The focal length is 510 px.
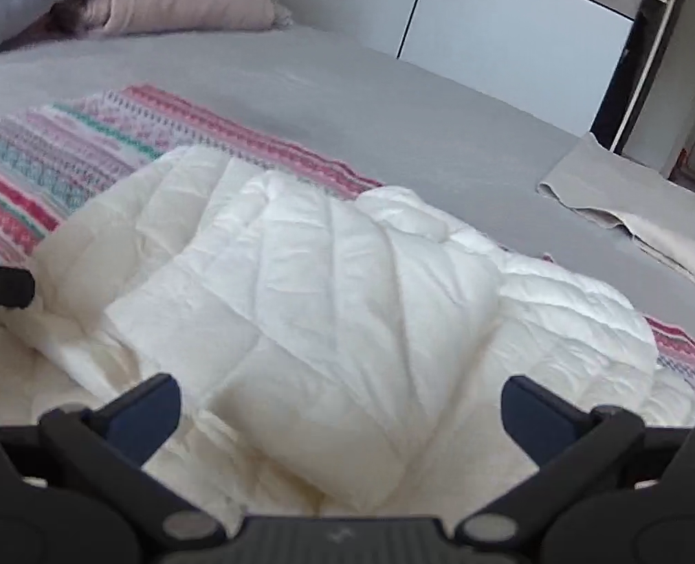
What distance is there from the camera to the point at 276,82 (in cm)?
79.6

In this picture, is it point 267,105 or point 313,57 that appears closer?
point 267,105

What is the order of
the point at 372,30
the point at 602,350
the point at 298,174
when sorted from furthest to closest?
the point at 372,30 > the point at 298,174 > the point at 602,350

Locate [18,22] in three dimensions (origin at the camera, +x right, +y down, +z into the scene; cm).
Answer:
(-51.9, -40.3, 60.4)

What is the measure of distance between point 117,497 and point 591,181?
922 millimetres

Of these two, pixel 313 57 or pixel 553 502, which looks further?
pixel 313 57

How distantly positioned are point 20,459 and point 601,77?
2116 mm

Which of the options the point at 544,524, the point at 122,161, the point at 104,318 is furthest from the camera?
the point at 122,161

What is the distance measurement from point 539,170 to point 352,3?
5.245 ft

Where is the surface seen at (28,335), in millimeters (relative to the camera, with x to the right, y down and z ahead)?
(-155, 28, 213)

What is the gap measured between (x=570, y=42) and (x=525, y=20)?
0.650ft

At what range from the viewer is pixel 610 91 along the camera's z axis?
174.8cm

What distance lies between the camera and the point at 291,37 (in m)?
1.186

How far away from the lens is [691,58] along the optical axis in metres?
2.746

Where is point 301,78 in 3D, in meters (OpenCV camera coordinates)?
(-0.081, -0.358, 0.850)

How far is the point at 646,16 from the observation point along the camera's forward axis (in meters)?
1.560

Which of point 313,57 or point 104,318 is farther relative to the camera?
point 313,57

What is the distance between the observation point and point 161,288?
23.0 cm

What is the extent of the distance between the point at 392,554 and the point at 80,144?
0.492m

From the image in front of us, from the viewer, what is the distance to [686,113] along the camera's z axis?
2938 millimetres

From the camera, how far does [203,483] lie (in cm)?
19.3

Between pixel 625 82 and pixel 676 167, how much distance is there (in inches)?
83.94

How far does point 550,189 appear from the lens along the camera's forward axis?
0.709 m
